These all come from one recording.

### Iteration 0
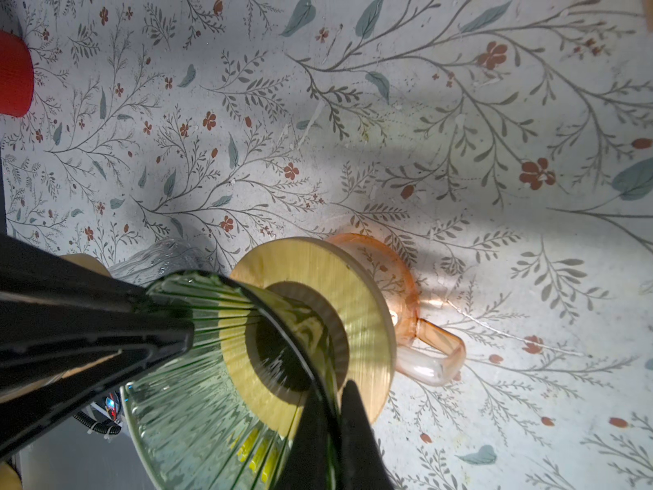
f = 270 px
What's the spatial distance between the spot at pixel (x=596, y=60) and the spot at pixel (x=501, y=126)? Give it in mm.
54 mm

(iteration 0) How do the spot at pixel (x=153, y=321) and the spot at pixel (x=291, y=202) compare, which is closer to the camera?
The spot at pixel (x=153, y=321)

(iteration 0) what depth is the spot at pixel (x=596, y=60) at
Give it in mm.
148 mm


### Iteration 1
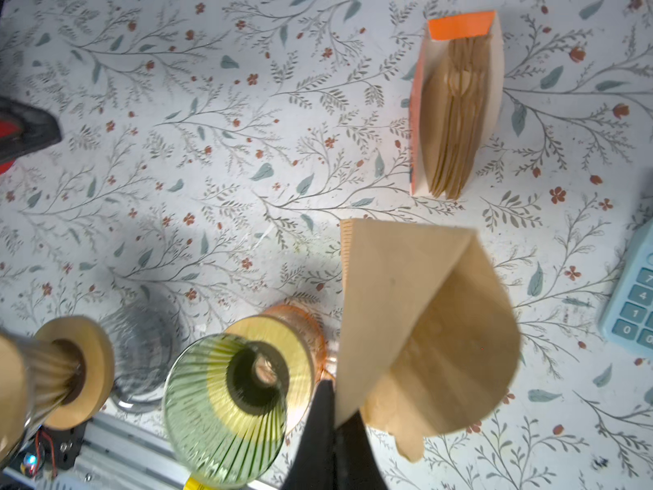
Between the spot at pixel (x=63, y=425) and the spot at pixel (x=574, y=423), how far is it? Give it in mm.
506 mm

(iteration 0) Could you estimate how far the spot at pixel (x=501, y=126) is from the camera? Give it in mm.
172 mm

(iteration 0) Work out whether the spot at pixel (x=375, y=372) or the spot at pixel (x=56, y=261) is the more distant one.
The spot at pixel (x=375, y=372)

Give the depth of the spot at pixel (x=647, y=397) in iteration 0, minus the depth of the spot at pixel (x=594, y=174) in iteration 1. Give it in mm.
-124 mm

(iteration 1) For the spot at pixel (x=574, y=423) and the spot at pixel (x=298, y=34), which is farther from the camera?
The spot at pixel (x=298, y=34)

